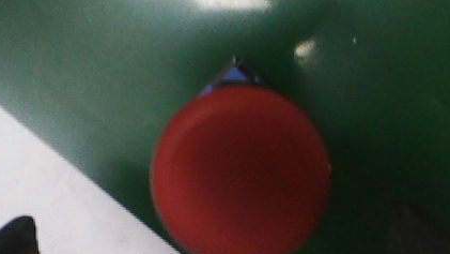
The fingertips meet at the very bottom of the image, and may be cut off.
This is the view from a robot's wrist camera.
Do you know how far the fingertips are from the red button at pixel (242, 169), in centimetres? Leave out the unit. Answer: 2.0
